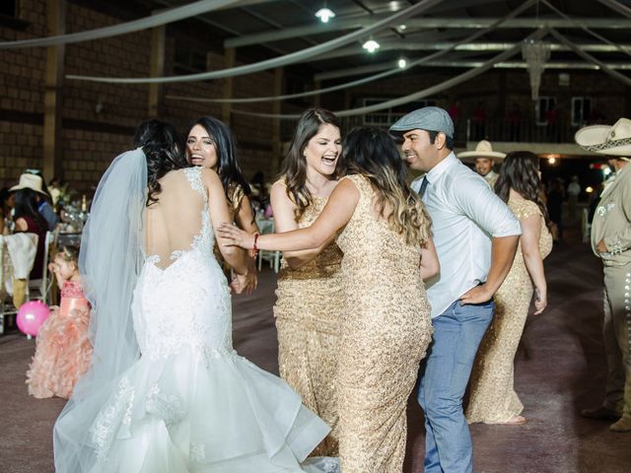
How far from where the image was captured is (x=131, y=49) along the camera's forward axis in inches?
561

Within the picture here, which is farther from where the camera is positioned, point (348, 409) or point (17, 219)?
point (17, 219)

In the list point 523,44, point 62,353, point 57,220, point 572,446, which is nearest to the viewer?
point 572,446

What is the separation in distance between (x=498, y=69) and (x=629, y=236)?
70.5 ft

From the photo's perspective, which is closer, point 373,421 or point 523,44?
point 373,421

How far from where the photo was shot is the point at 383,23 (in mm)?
8016

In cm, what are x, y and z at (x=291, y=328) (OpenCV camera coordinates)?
(-10, 37, 312)

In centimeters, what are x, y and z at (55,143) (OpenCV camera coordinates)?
(-406, -146, 1229)

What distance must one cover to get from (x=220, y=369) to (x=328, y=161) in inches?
35.1

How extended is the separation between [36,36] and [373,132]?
1055 cm

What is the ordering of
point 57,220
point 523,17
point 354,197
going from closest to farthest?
point 354,197 < point 57,220 < point 523,17

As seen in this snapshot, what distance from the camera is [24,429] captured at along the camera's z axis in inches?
155

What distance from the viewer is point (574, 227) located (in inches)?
948

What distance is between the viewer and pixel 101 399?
2797 mm

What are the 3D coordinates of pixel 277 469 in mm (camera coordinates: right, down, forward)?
(-135, 831, 2801)

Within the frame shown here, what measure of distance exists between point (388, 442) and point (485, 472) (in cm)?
103

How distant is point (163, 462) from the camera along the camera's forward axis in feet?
8.50

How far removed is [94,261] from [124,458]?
712mm

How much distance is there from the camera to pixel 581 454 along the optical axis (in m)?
3.71

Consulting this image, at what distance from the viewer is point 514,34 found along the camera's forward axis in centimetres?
1972

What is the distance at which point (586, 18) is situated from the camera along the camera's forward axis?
1584 centimetres

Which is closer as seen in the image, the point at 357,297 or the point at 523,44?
the point at 357,297

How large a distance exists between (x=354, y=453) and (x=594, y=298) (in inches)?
312
